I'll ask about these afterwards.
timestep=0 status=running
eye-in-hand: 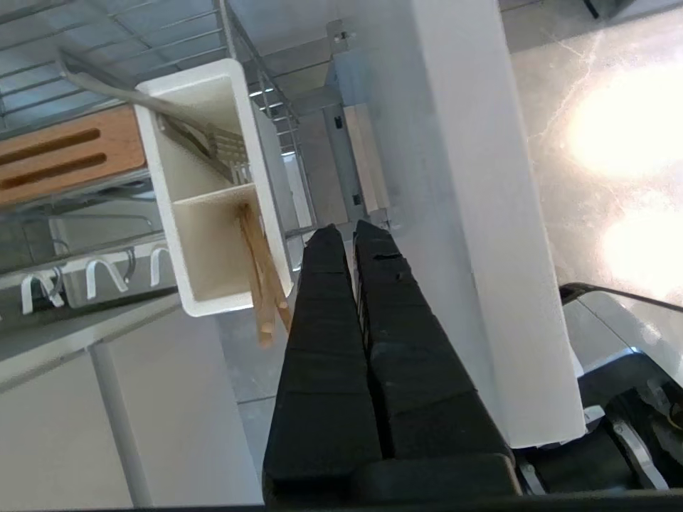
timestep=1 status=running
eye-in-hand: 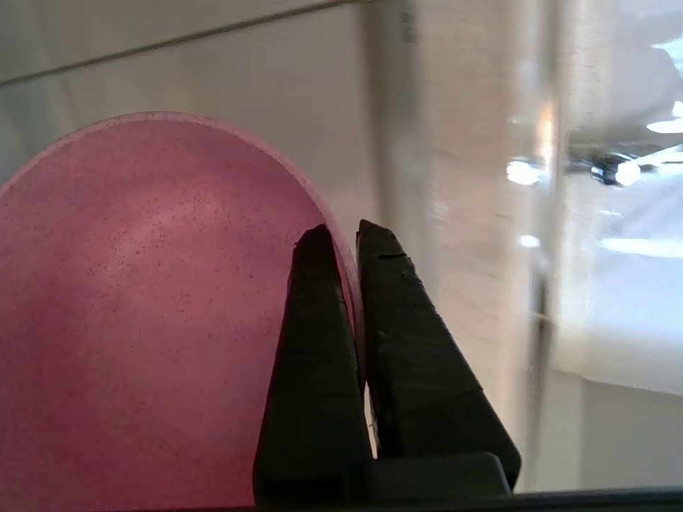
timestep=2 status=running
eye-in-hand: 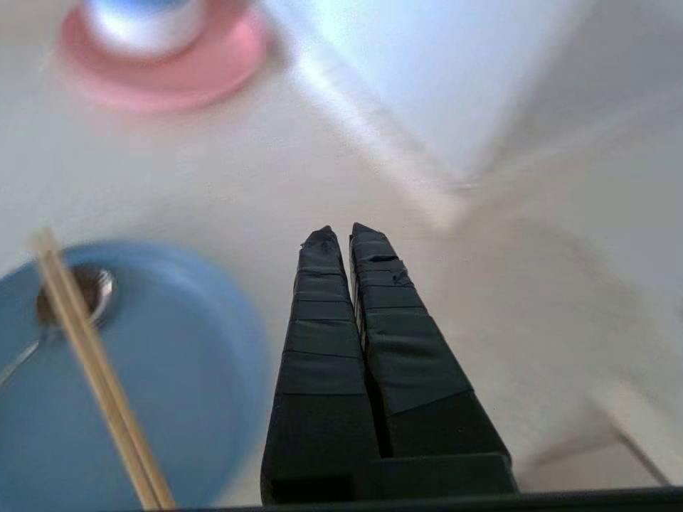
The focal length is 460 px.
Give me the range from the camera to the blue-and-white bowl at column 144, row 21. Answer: Roughly 439 mm.
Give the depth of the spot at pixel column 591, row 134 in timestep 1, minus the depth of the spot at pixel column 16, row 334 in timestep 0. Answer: 225 mm.
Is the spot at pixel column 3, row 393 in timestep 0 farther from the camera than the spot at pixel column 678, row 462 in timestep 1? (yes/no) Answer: No.
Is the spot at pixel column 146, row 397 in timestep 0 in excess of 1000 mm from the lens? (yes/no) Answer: No.
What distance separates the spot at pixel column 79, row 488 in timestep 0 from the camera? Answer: Roughly 413 mm.
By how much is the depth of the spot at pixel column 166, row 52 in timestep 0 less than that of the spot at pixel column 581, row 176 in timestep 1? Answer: 140 mm.
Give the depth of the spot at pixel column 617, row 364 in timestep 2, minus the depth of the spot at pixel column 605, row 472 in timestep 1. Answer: -265 mm.
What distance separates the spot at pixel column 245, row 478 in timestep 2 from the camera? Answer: Roughly 280 mm.
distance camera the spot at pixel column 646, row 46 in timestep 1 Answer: Roughly 635 mm.
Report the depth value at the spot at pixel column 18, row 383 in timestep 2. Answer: Roughly 285 mm.
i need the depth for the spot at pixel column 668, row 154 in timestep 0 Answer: Roughly 822 mm.
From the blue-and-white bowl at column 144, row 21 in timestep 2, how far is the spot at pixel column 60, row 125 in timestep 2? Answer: Roughly 131 mm.
